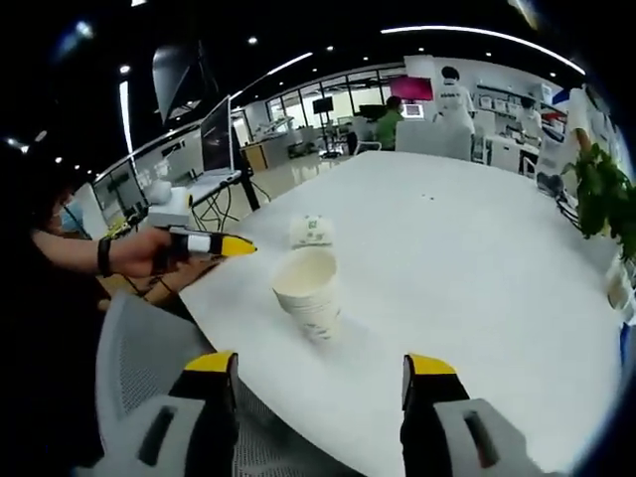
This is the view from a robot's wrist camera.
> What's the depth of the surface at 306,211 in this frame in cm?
59.4
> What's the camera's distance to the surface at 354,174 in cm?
80.3
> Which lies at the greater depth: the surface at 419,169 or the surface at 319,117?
surface at 319,117
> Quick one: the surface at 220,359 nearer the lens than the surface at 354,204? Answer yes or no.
yes
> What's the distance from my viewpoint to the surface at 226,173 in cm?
55.6
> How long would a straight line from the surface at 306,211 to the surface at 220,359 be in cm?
53.6
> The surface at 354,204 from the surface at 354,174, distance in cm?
30.1
